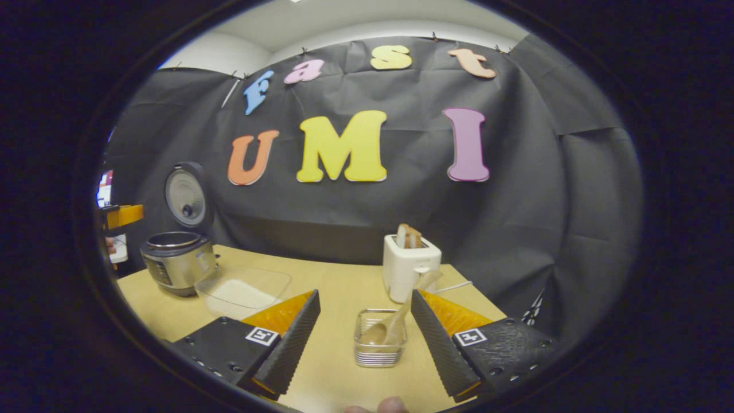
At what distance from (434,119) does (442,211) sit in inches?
15.40

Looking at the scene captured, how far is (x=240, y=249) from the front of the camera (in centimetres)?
89.1

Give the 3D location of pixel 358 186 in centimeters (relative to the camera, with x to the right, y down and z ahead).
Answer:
(-2.3, -15.3, 68.0)

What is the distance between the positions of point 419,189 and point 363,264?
15.36 inches

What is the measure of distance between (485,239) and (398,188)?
38.7 centimetres

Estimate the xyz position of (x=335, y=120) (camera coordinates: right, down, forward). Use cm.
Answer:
(-12.1, -48.4, 67.4)

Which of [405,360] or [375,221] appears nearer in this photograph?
[405,360]

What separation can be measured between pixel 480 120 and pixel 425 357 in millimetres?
802

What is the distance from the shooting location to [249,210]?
2.700ft

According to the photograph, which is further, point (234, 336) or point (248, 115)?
point (248, 115)

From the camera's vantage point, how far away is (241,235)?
86.8 centimetres

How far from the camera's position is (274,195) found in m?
0.779

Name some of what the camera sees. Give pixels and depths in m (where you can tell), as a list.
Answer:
- white toaster (410, 267): 0.429 m
- wire chopstick holder (380, 338)

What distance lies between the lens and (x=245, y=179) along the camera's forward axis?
830mm

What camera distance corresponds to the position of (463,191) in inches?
22.83

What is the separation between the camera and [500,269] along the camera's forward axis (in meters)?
0.563

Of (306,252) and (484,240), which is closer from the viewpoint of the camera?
(484,240)

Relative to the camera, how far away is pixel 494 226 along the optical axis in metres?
0.562
